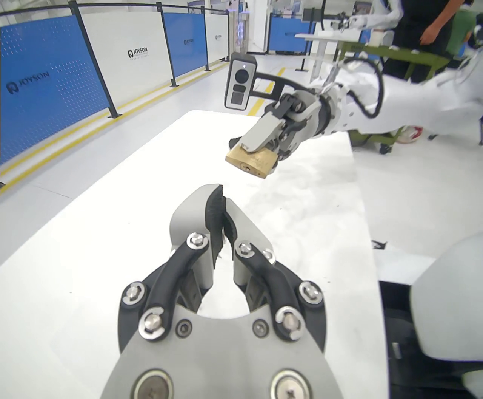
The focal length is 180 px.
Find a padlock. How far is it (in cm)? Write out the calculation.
Pixel: (251, 160)
Endpoints: (231, 149), (273, 167)
Apparent size = √((273 − 231)² + (167 − 149)²) = 46 px
Physical size ≈ 4.6 cm
Depth = focal length × physical size ÷ apparent size = 180 × 4.6 ÷ 46 = 18.0 cm
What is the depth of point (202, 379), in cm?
4.6
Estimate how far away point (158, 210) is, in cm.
36.2
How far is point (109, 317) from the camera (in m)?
0.229
